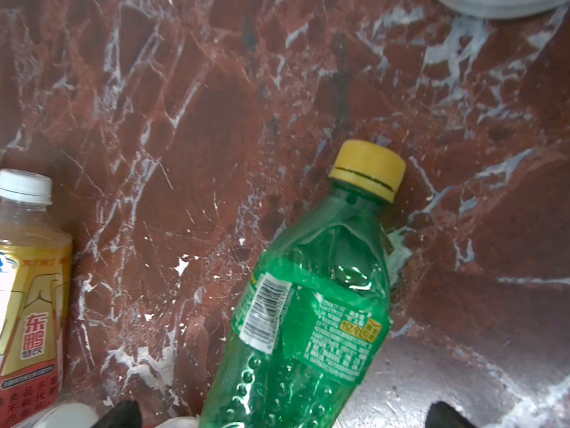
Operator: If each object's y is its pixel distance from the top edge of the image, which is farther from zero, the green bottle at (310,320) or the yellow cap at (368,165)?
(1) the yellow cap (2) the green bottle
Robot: 2
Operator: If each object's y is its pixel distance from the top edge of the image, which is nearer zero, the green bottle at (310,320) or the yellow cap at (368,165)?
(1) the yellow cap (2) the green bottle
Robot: 1
